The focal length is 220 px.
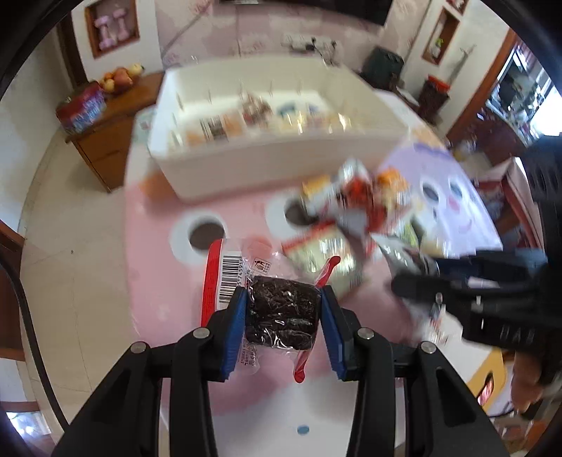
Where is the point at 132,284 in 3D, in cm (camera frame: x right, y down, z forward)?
(-16.2, 5.1, 19.4)

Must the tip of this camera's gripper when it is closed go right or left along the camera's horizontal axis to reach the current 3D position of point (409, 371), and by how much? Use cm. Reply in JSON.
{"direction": "right", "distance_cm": 4.9}

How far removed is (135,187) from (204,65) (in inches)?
9.20

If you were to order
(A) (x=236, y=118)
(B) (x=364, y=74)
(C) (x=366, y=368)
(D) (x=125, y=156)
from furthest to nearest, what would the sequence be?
(B) (x=364, y=74) → (D) (x=125, y=156) → (A) (x=236, y=118) → (C) (x=366, y=368)

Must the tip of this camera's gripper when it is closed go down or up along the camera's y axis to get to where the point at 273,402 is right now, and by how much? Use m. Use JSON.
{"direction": "down", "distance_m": 0.124}

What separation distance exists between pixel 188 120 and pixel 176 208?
0.18m

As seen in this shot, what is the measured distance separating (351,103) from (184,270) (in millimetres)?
371

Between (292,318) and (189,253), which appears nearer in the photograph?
(292,318)

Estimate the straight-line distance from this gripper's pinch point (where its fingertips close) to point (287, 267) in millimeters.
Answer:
93

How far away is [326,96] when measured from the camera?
36.9 centimetres

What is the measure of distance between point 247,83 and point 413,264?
390 mm

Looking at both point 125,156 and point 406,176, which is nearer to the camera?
point 406,176

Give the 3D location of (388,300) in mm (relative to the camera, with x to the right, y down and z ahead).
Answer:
(125, 71, 219)

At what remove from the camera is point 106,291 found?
0.75 meters

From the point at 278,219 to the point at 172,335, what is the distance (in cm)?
17.1

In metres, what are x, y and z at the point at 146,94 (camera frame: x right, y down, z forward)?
(-0.584, -0.633, 0.654)

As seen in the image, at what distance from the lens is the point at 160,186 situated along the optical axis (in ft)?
0.81

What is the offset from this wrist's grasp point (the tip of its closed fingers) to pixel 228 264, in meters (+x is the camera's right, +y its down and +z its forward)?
(-0.033, -0.018, 0.004)

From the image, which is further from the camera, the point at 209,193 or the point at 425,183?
the point at 425,183

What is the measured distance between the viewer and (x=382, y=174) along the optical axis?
277mm

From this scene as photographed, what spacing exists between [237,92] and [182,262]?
322mm

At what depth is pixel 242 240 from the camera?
0.757ft

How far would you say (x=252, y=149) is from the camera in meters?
0.19

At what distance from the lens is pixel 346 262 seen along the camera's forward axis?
0.723ft

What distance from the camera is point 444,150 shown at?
1.239 feet

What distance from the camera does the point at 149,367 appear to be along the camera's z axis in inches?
2.20

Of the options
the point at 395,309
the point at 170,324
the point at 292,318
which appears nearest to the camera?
the point at 292,318
